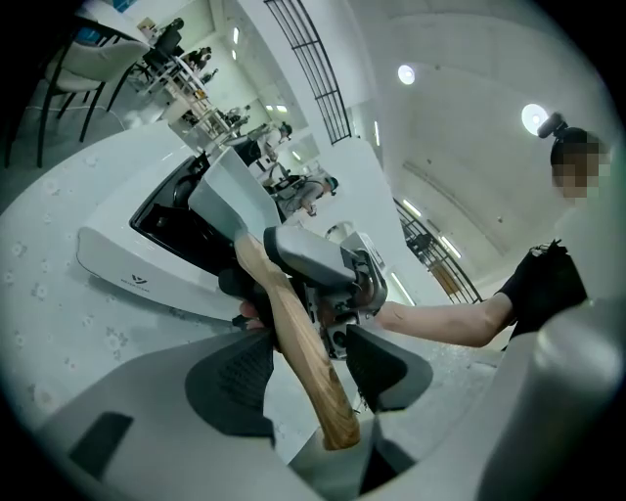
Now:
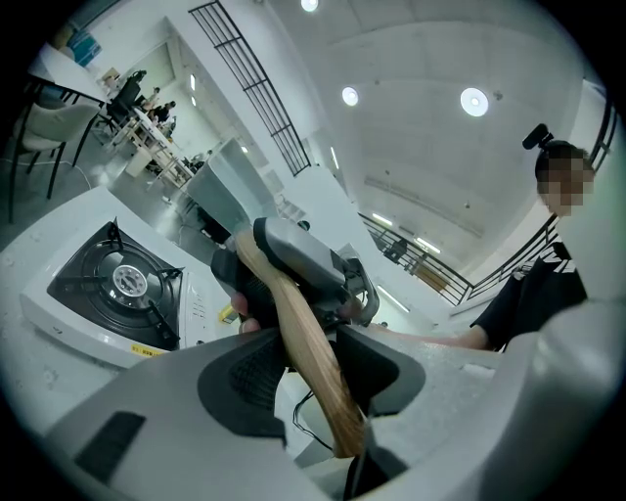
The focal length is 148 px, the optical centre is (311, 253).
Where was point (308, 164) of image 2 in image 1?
[349, 135]
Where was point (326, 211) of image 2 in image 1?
[359, 187]
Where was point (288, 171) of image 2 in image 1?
[326, 138]
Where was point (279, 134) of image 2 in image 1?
[323, 98]
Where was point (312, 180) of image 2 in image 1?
[350, 151]
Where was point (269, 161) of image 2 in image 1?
[308, 125]
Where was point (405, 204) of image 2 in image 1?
[439, 198]
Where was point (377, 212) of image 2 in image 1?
[408, 200]
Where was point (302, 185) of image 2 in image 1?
[339, 155]
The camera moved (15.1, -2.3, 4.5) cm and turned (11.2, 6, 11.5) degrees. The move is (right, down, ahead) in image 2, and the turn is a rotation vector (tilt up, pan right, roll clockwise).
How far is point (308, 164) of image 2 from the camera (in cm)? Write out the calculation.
Match in image 1: (349, 135)
Lens distortion: too large to triangulate
Depth ≈ 492.9 cm
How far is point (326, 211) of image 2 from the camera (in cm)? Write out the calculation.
Match in image 1: (359, 187)
Lens distortion: small
Corrected for the turn = (359, 187) rotated by (-11.2, -6, -11.5) degrees = (330, 214)
Parallax in x = 330 - 326 = 4 px, too small to triangulate
Depth ≈ 336.0 cm
